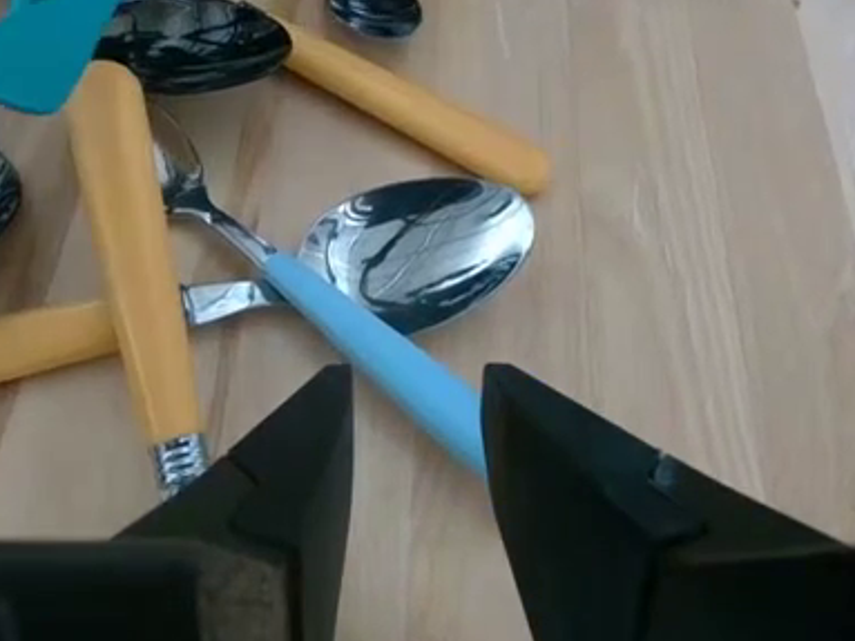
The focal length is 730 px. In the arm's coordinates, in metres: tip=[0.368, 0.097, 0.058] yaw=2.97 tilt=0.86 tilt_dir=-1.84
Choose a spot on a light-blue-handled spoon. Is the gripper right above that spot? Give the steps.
Light-blue-handled spoon: pixel (380, 354)
Where the gripper would land: (353, 483)
Gap right in the picture ≈ 0.004 m
Gap up in the picture ≈ 0.026 m
Picture right, in the arm's axes = (cos(yaw), sin(yaw)) = (cos(2.97), sin(2.97)) = (-0.985, 0.171)
Picture up, in the arm's axes = (-sin(yaw), cos(yaw)) = (-0.171, -0.985)
Move = gap right × picture right + gap up × picture up = 0.004 × (-0.985, 0.171) + 0.026 × (-0.171, -0.985) = (-0.008, -0.025) m
New position = tip + move = (0.368, 0.097) + (-0.008, -0.025) = (0.360, 0.072) m
Length of the move = √((-0.008)² + (-0.025)²) = 0.026 m
Lined up (within 0.02 m)? 0.026 ≥ 0.02, so no
